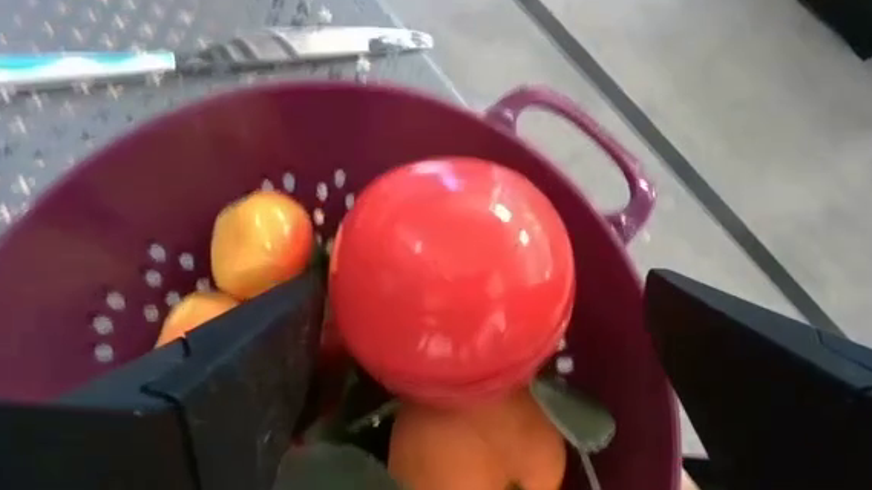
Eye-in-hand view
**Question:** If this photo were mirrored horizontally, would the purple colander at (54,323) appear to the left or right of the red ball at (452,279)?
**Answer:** right

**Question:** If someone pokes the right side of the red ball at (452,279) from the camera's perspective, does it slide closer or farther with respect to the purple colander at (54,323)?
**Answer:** closer

